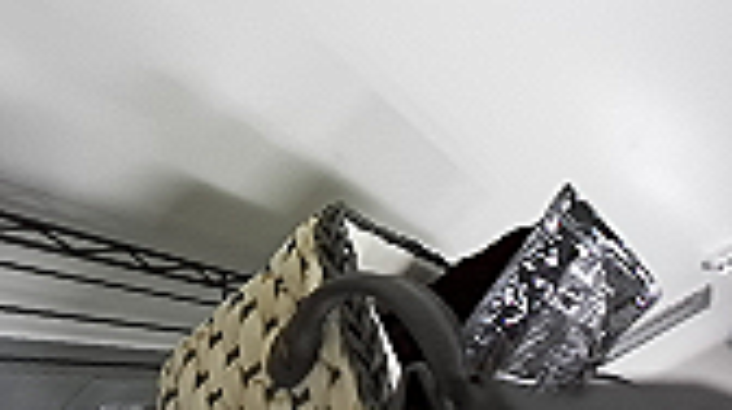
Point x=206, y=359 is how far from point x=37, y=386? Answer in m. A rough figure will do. ~0.32m
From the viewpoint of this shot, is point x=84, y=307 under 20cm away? no
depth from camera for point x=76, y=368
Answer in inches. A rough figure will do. ~17in
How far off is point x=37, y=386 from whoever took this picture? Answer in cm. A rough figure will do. ~40cm
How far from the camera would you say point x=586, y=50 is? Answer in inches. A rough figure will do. ~17in
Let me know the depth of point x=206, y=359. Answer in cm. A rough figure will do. ~22cm
